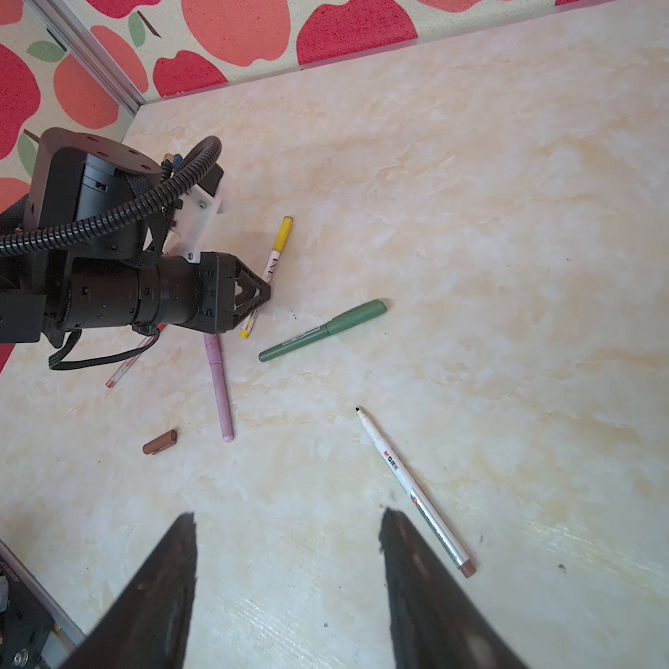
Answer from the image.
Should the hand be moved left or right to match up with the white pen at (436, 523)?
For the white pen at (436, 523), it's right.

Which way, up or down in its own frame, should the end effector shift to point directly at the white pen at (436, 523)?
Go down.

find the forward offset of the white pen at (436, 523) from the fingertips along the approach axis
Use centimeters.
Estimated 11.4 cm.

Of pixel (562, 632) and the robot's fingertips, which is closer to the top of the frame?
The robot's fingertips are nearer the top of the frame than pixel (562, 632).

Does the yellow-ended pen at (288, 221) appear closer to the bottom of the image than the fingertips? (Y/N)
N.

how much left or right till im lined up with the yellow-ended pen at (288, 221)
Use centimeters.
0.5 cm to the right, roughly.

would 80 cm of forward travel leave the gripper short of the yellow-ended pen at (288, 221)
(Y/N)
N

